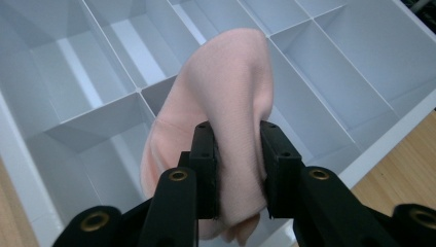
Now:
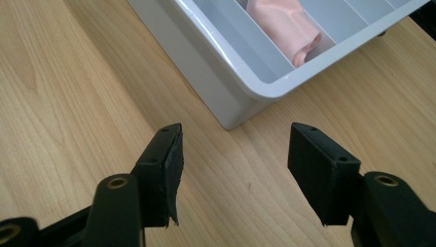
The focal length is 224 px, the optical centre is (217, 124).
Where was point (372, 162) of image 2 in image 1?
out of view
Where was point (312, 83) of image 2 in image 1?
hidden
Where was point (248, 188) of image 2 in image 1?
out of view
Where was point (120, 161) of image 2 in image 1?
out of view
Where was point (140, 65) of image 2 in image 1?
hidden
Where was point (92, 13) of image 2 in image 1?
out of view
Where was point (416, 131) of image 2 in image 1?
out of view
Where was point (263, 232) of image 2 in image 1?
out of view
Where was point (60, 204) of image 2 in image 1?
out of view
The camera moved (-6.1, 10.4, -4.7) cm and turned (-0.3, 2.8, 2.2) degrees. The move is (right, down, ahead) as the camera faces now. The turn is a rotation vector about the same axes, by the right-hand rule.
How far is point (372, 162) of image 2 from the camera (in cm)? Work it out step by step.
Match in image 1: out of view, so can't triangulate
Depth by eye ≈ 22.3 cm
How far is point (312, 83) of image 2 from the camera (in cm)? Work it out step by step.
Match in image 1: hidden, so can't triangulate
Depth by eye ≈ 24.3 cm
